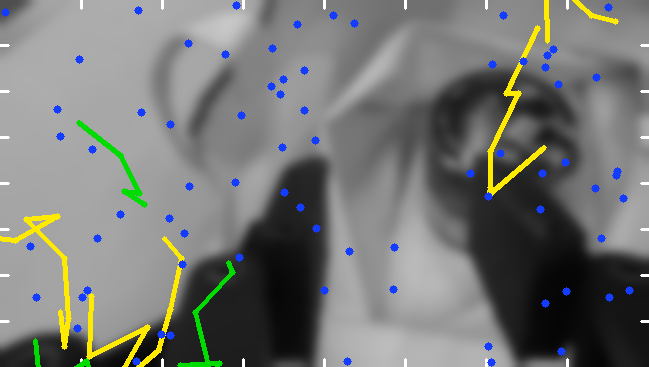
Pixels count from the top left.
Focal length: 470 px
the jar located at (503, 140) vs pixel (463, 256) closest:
jar located at (503, 140)
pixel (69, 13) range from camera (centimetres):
41.8
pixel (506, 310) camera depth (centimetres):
8.3
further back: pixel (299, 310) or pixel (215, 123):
pixel (215, 123)
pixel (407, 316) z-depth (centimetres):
22.9
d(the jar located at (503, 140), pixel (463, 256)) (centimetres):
7.6
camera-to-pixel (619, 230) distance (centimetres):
21.5
